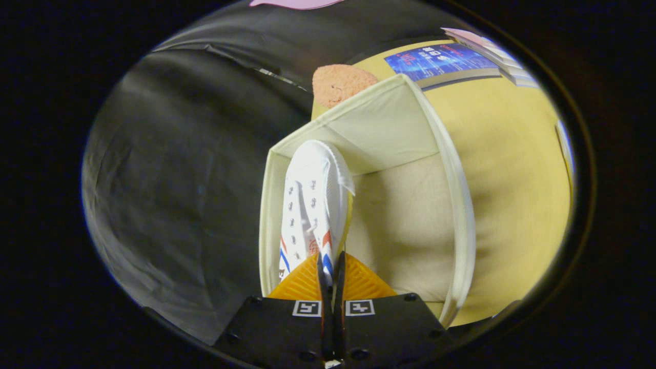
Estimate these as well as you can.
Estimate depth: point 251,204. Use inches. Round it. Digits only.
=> 17
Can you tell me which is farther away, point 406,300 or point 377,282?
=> point 377,282
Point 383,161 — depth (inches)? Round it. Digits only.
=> 9
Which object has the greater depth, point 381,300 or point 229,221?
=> point 229,221
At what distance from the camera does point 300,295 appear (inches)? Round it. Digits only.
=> 3
